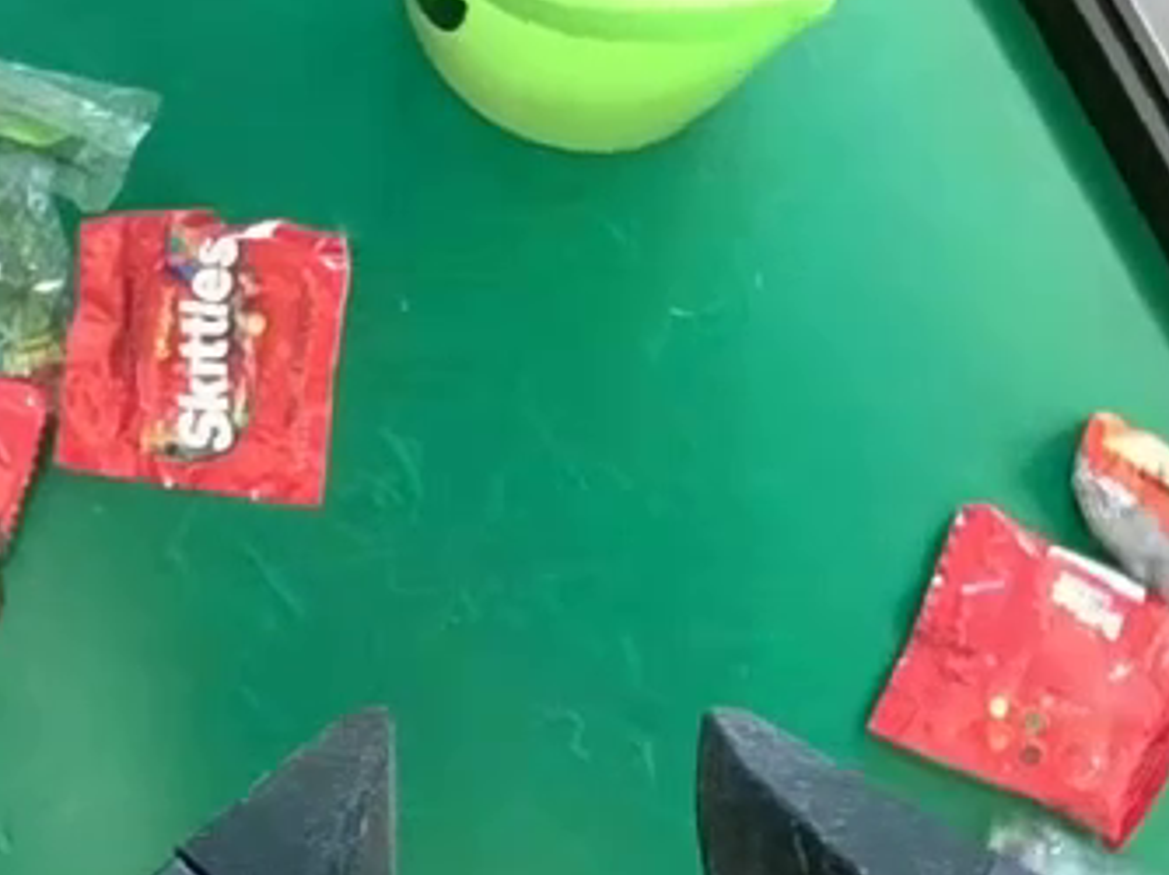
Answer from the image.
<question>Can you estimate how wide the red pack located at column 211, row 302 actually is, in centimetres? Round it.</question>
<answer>7 centimetres</answer>
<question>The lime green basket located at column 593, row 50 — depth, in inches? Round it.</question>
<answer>11 inches</answer>
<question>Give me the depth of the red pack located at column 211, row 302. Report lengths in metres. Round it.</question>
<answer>0.31 metres</answer>
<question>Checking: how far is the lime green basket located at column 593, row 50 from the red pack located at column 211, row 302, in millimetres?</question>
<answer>119 millimetres</answer>
